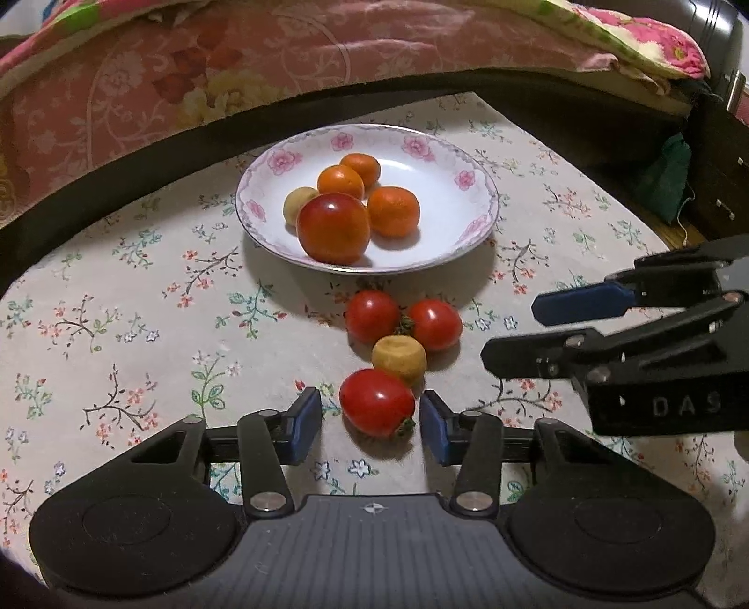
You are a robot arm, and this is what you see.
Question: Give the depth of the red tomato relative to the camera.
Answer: Roughly 5.6 in.

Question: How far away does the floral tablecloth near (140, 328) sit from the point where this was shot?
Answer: Maybe 7.3 in.

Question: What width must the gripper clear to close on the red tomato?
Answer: About 1.2 in, judging by the image.

